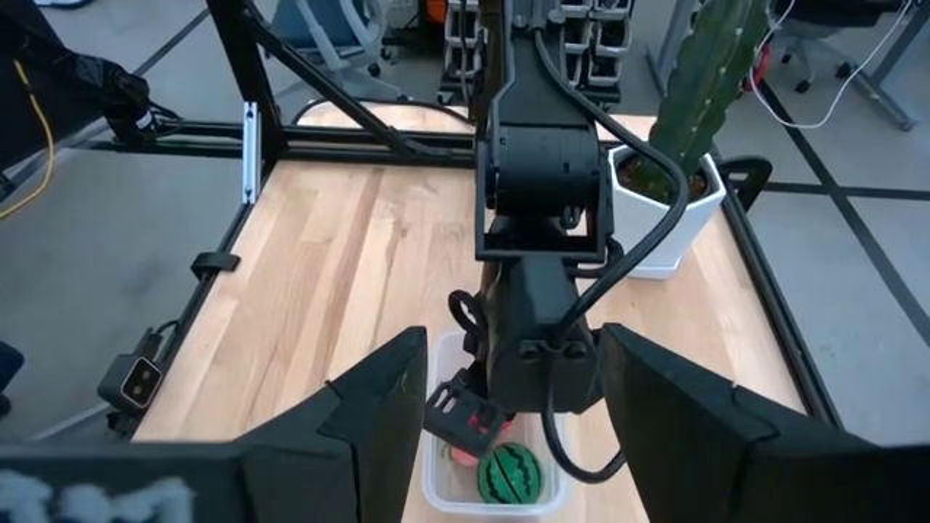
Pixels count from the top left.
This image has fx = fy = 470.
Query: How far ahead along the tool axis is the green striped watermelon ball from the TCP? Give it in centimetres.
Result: approximately 23.2cm
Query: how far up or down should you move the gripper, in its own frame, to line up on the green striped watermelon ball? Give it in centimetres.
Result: 25.9cm down
